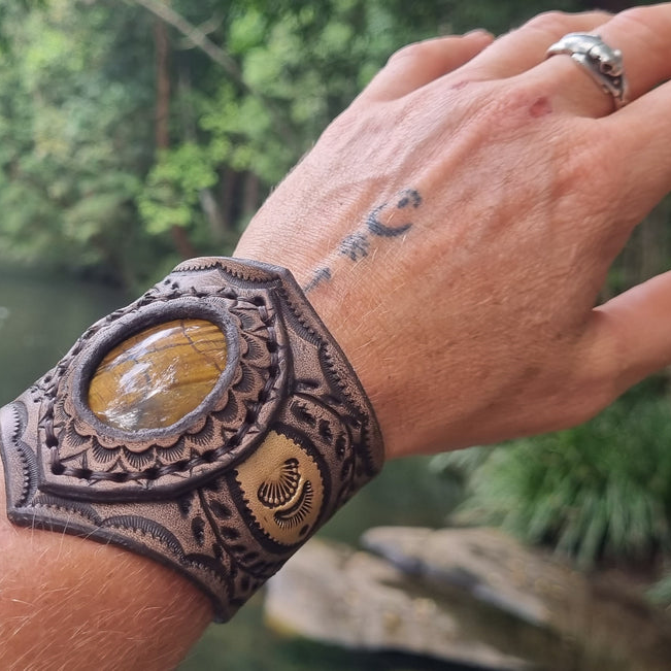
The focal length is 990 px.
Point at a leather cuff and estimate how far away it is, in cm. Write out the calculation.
Position in the image: (204, 451)
Opposite edges: (5, 475), (359, 389)
Apparent size = sqrt((359 - 5)^2 + (475 - 389)^2) = 364 px
Real size ≈ 7.9 cm
Distance = focal length * real size / apparent size = 990 * 7.9 / 364 = 21.5 cm
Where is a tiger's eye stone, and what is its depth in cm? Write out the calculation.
Position in the image: (158, 375)
Opposite edges: (93, 412), (225, 336)
Apparent size = sqrt((225 - 93)^2 + (412 - 336)^2) = 152 px
Real size ≈ 3.4 cm
Distance = focal length * real size / apparent size = 990 * 3.4 / 152 = 22.1 cm
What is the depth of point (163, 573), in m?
0.21
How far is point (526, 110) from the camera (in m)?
0.26
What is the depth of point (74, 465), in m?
0.21
